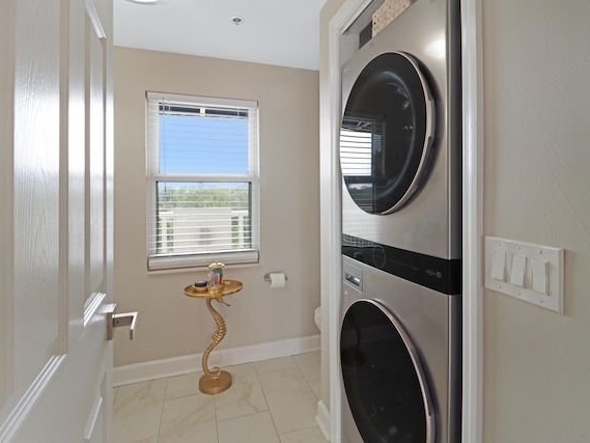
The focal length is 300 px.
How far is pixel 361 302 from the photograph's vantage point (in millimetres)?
1207

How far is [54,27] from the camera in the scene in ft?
1.60

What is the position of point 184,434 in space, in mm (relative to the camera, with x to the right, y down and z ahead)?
(-631, 1210, 1689)

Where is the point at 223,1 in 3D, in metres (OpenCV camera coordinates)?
(-0.40, -1.24, 1.68)

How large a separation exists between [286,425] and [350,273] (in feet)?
3.60

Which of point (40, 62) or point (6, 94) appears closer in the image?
point (6, 94)

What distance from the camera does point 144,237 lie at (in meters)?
2.23

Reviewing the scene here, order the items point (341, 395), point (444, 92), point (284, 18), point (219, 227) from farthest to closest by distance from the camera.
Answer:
1. point (219, 227)
2. point (284, 18)
3. point (341, 395)
4. point (444, 92)

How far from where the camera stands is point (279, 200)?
2.54 metres

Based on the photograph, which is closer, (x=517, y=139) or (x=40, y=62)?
(x=40, y=62)

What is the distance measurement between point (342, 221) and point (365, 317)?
0.46 m

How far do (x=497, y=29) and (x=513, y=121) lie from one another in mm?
235

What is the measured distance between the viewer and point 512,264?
2.24 ft

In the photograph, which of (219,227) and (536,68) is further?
(219,227)

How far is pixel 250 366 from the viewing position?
2.38 meters

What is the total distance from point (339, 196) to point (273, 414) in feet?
4.65

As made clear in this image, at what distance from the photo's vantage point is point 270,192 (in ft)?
8.25

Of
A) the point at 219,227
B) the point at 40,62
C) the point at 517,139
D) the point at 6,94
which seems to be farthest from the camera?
the point at 219,227

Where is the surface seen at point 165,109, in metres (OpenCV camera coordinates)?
(-1.00, -0.86, 2.28)

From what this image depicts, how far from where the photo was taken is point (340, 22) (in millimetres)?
1425

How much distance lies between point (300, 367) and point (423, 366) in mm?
1691

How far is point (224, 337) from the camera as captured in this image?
2411 mm

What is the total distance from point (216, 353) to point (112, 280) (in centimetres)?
168
